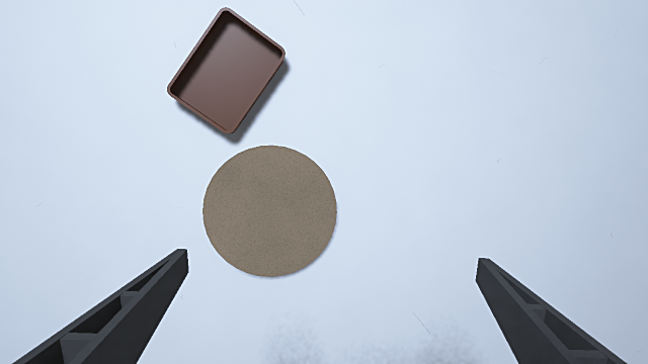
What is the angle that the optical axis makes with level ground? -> 81 deg
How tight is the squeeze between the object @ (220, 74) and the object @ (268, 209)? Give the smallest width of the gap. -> 1.3 cm
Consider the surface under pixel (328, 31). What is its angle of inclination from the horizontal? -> 0 deg
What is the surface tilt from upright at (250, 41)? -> 90 deg
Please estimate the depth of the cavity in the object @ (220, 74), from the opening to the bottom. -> 1.1 cm
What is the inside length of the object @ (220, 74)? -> 6.0 cm
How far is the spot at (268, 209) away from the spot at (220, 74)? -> 9.2 cm
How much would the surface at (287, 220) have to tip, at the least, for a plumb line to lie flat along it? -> 90 deg
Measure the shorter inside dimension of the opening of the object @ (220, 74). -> 4.4 cm
